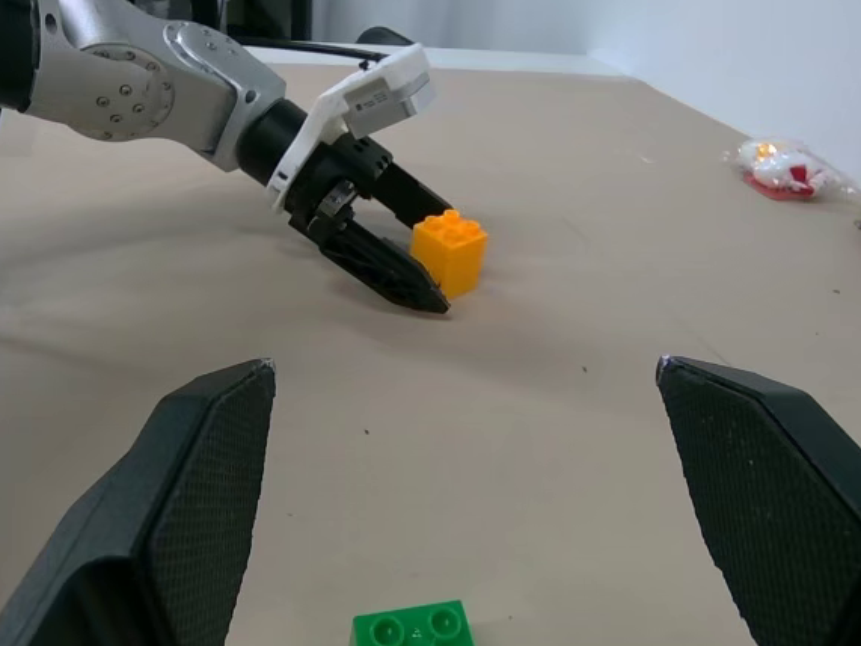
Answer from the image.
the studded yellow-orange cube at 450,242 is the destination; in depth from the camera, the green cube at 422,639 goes farther
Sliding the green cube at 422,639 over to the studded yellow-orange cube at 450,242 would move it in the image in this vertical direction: up.
